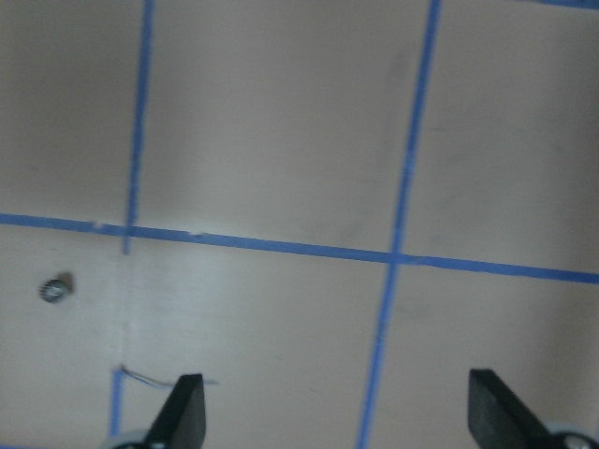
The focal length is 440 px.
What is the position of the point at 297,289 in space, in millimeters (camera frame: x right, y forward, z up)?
(-4, 409, -61)

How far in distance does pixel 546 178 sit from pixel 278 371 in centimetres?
30.7

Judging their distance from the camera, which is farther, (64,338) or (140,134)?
(64,338)

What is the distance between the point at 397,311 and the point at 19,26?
422mm

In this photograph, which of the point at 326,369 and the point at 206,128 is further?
the point at 326,369

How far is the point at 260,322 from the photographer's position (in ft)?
1.360

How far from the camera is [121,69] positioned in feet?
1.244

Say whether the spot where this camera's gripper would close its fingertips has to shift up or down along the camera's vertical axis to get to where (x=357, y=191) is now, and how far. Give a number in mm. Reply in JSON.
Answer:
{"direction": "up", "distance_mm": 88}

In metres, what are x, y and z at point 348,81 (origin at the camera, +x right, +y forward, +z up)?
(0.041, 0.380, 0.125)

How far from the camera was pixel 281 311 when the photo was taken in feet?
1.354

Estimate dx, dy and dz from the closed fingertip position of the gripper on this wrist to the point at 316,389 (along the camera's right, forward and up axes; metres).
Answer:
(0.003, 0.265, -0.104)

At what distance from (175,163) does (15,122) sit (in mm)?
147

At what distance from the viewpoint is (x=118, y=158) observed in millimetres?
391

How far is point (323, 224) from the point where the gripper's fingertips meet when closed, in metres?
0.246

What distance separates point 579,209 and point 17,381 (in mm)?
560

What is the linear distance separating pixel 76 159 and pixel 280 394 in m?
0.291

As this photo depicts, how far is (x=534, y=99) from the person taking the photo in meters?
0.381

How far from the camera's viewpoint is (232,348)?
1.374 ft

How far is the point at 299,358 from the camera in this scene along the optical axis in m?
0.420

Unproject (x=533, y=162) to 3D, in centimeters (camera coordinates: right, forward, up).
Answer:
(20.8, 39.0, 5.6)

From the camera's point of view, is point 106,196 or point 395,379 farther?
point 395,379

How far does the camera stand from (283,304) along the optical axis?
0.412m

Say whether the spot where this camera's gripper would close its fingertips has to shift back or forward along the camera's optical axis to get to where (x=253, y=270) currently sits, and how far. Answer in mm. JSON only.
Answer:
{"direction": "forward", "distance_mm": 247}

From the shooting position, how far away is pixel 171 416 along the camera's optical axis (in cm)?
11.7

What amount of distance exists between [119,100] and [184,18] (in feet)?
0.300
